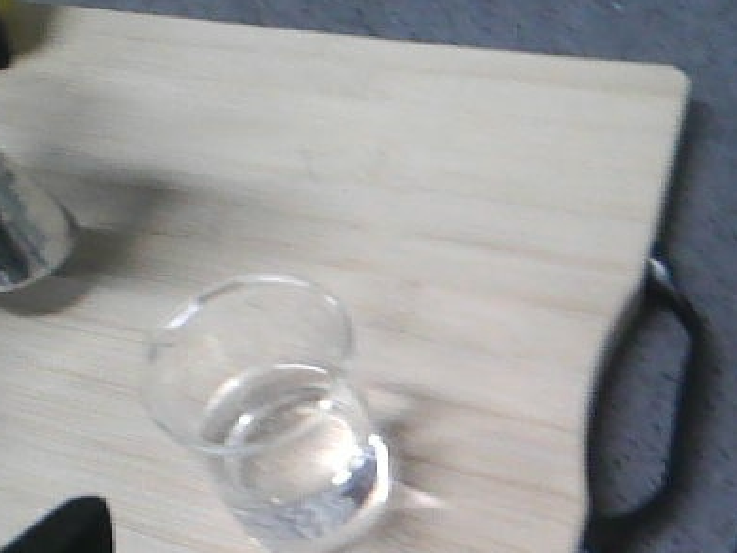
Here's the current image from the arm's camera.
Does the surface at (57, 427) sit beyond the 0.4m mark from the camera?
no
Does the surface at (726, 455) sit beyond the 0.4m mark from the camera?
no
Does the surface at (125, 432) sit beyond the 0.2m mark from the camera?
yes
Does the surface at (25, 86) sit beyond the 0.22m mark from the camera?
yes
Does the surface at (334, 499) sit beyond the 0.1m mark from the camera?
yes
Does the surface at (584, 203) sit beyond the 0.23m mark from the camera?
yes
